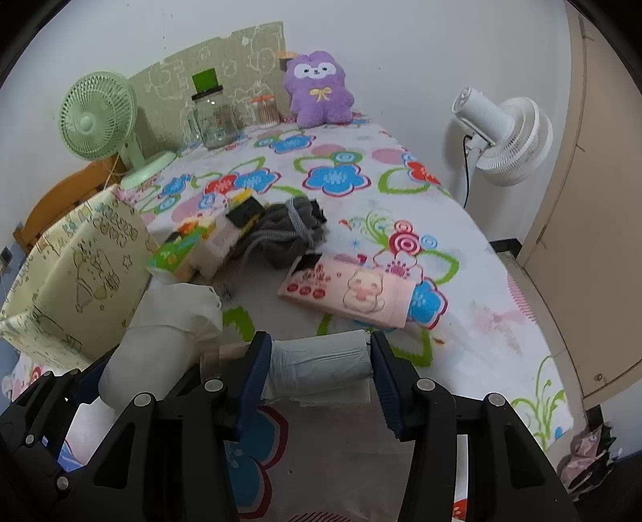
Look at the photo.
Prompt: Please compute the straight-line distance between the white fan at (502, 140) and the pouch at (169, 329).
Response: Just about 724 mm.

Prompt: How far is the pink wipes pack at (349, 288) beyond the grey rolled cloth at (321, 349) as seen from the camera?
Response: 57 mm, approximately.

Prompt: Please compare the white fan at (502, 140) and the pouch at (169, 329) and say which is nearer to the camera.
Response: It's the pouch.

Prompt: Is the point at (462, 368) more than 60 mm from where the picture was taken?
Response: yes

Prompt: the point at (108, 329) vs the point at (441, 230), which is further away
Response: The point at (441, 230), it's more distant.

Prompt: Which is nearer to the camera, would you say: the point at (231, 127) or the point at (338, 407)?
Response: I'd say the point at (338, 407).

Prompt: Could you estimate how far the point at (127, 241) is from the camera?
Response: 179 mm, roughly.

